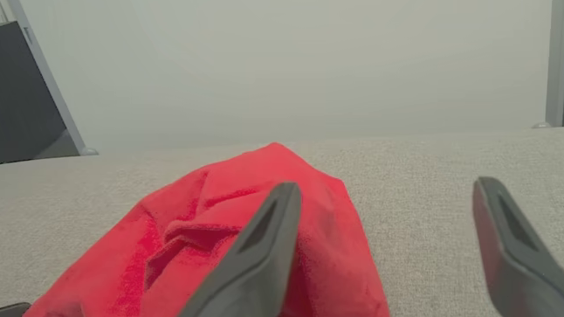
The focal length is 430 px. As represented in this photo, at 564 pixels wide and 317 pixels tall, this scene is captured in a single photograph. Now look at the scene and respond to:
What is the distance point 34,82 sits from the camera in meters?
1.918

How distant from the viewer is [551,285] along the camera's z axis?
6.6 centimetres

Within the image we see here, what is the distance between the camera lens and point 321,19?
0.745 m

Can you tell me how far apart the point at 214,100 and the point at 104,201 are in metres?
0.453

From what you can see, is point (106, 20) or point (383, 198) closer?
point (383, 198)

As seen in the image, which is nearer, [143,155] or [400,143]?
[400,143]

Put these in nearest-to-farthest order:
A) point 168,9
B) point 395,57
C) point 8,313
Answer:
point 8,313 → point 395,57 → point 168,9

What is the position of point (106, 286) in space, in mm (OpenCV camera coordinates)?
(-85, 64, 236)

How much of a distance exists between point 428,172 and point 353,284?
0.210 metres

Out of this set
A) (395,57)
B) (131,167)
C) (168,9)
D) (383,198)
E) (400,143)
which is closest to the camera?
(383,198)

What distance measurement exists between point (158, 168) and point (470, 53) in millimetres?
515

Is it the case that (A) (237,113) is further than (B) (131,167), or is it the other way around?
(A) (237,113)

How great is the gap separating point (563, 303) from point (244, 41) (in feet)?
2.604

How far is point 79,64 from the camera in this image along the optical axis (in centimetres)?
95.3

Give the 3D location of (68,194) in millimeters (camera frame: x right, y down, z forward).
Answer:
(-219, 38, 511)

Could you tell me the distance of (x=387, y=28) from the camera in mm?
714

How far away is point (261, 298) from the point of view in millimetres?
83

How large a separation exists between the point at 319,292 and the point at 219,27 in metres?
0.694

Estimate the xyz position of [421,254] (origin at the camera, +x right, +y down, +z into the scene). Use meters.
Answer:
(0.094, 0.067, 0.283)

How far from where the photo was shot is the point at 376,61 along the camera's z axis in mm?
746

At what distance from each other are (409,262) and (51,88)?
92.2cm

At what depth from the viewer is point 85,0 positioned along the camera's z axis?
0.876m

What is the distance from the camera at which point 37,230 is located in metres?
0.445
